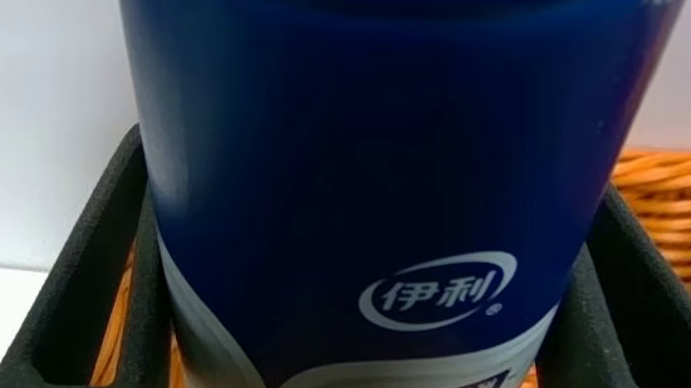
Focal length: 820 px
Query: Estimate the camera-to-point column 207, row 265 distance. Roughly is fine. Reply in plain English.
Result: Close to 0.08 m.
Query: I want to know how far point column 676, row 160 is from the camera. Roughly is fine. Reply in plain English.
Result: 0.22 m, roughly.
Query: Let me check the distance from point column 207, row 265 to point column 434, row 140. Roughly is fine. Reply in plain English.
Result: Somewhere around 0.03 m.
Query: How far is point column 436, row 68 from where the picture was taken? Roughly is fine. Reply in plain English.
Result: Roughly 0.05 m from the viewpoint.
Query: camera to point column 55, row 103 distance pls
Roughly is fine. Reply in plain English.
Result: 0.24 m, roughly.
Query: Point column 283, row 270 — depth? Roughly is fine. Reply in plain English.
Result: Close to 0.07 m.
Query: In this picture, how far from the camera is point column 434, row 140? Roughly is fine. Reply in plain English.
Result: The depth is 0.06 m.
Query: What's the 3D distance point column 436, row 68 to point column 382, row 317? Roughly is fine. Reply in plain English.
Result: About 0.03 m, straight-line.
